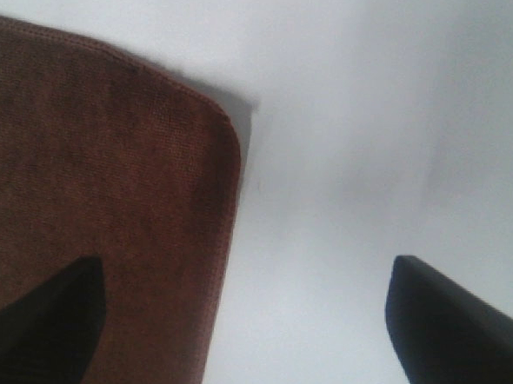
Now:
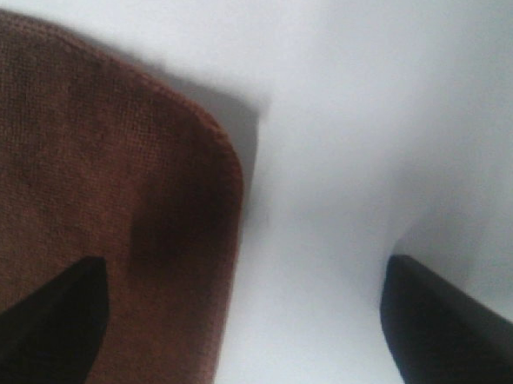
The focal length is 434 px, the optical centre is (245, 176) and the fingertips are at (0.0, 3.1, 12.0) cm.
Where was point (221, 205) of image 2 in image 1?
[223, 176]
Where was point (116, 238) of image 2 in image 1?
[140, 205]
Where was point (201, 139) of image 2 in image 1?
[209, 124]
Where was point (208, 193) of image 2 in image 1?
[215, 165]
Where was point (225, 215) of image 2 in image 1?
[226, 183]
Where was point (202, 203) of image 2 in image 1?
[210, 173]
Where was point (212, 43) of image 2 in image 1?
[219, 55]
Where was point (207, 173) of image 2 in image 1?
[214, 150]
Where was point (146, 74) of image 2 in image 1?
[169, 77]
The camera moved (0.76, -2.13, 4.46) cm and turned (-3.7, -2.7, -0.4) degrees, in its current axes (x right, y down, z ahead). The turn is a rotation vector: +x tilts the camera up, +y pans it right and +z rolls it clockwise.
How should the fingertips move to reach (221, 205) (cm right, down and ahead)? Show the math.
Match in image 1: (223, 176)
Lens distortion: small
With the camera's turn undone = (223, 176) rotated by (3.7, 2.7, 0.4) degrees = (244, 148)
Parallax in y = 148 − 205 = -57 px
Pixels from centre = 148 − 176 = -28 px
Depth = (focal length × move down − pixels from centre × move ahead) ÷ parallax = (434 × (-2.13) − (-28) × 4.46) ÷ (-57) = (-924.42 − (-124.88)) ÷ (-57) = -799.54 ÷ (-57) = 14.0 cm
Right of the camera = (x − centre x) × depth ÷ focal length = (221 − 245) × 14.0 ÷ 434 = -0.8 cm
Down from the camera = (y − centre y) × depth ÷ focal length = (205 − 176) × 14.0 ÷ 434 = 0.9 cm
From the fingertips = (right, down, depth) − fingertips = (-0.8, 0.9, 14.0) − (0.0, 3.1, 12.0) = (-0.8, -2.2, 2.0) cm
Would closing now pinch that exact spot? no
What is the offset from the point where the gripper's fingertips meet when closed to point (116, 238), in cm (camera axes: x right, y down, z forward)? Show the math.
Match in image 1: (140, 205)
Lens distortion: small
With the camera's turn undone = (140, 205) rotated by (3.7, 2.7, 0.4) degrees = (162, 176)
Parallax in y = 176 − 238 = -62 px
Pixels from centre = 176 − 176 = 0 px
Depth = (focal length × move down − pixels from centre × move ahead) ÷ parallax = (434 × (-2.13) − 0 × 4.46) ÷ (-62) = (-924.42 − 0) ÷ (-62) = -924.42 ÷ (-62) = 14.9 cm
Right of the camera = (x − centre x) × depth ÷ focal length = (116 − 245) × 14.9 ÷ 434 = -4.4 cm
Down from the camera = (y − centre y) × depth ÷ focal length = (238 − 176) × 14.9 ÷ 434 = 2.1 cm
From the fingertips = (right, down, depth) − fingertips = (-4.4, 2.1, 14.9) − (0.0, 3.1, 12.0) = (-4.4, -1.0, 2.9) cm
Would closing now pinch that exact spot? no
